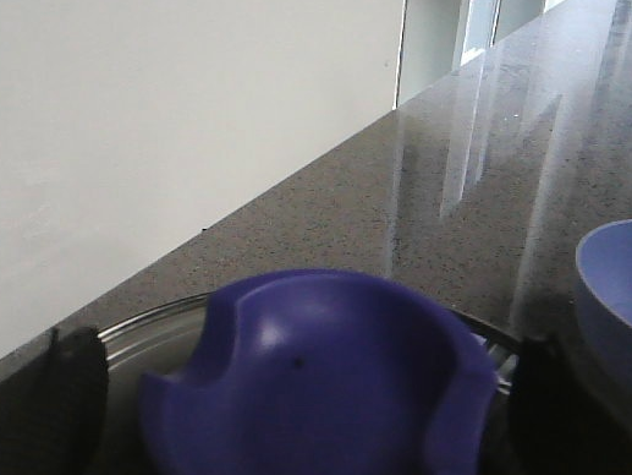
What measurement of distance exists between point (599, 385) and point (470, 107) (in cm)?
48.8

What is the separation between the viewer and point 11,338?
378mm

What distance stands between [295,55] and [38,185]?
265 mm

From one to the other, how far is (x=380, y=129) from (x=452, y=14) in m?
1.031

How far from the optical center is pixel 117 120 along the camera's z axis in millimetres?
393

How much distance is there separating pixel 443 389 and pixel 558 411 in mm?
22

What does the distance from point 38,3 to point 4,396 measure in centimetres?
30.2

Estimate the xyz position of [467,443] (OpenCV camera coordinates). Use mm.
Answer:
(24, 32, 98)

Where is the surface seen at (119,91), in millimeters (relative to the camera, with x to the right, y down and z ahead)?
(-127, -94, 386)

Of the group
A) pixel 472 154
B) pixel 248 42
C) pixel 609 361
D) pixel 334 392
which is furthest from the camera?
pixel 472 154

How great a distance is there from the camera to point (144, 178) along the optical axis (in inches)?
16.90

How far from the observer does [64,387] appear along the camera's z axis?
0.285 feet

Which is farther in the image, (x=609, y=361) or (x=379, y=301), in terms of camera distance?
(x=609, y=361)

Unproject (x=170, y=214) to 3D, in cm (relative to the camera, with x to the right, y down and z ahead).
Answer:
(-11.2, -1.8, 46.4)

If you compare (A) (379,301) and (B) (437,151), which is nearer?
(A) (379,301)

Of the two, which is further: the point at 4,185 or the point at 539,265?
the point at 539,265

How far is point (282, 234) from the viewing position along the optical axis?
1.647 ft

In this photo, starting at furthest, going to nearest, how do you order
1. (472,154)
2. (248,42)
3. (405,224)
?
(472,154), (405,224), (248,42)

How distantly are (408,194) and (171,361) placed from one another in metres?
0.412

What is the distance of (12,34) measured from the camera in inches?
12.47

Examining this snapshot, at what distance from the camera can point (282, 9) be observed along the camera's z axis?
0.501m

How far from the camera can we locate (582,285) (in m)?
0.348

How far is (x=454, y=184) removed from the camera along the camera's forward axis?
23.19 inches
